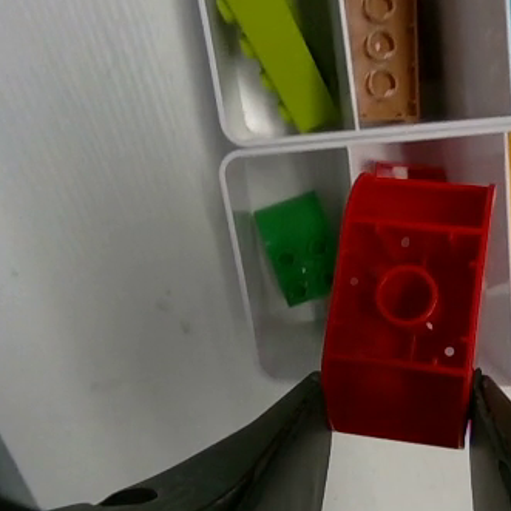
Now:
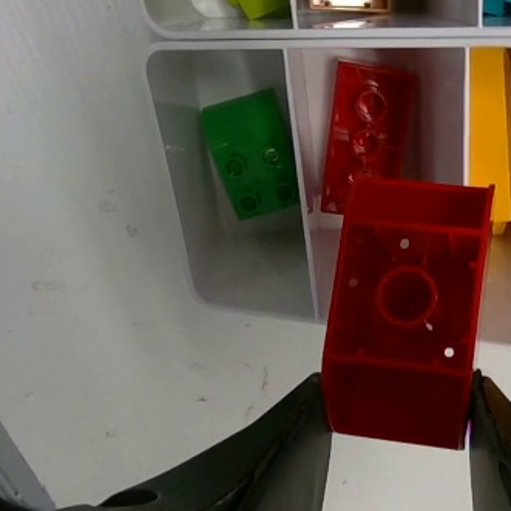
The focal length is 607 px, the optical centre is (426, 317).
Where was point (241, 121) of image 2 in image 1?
[290, 219]
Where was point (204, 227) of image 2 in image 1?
[261, 314]
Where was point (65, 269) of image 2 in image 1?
[122, 368]
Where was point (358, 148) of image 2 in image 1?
hidden
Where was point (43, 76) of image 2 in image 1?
[114, 194]
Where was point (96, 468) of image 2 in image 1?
out of view
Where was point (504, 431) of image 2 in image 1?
on the gripper
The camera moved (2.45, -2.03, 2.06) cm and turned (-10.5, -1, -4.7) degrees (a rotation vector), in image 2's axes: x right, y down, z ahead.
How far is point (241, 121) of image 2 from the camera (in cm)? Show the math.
Same point in image 1: (290, 219)
Lens distortion: small
With the camera's turn undone = (290, 219) rotated by (10.5, 1, 4.7) degrees = (308, 90)
Shift in x = 308 - 241 = 67 px
Pixels from centre = 308 - 426 = -118 px
Depth = (focal length × move right - pixels from centre × move ahead) / shift = (607 × 2.45 - (-118) × 2.06) / 67 = (1487.15 - (-243.08)) / 67 = 1730.23 / 67 = 25.8 cm
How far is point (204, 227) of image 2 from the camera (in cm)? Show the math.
Same point in image 1: (261, 314)
Lens distortion: small
With the camera's turn undone = (261, 314) rotated by (10.5, 1, 4.7) degrees = (275, 188)
Shift in x = 275 - 204 = 71 px
Pixels from centre = 275 - 426 = -151 px
Depth = (focal length × move right - pixels from centre × move ahead) / shift = (607 × 2.45 - (-151) × 2.06) / 71 = (1487.15 - (-311.06)) / 71 = 1798.21 / 71 = 25.3 cm
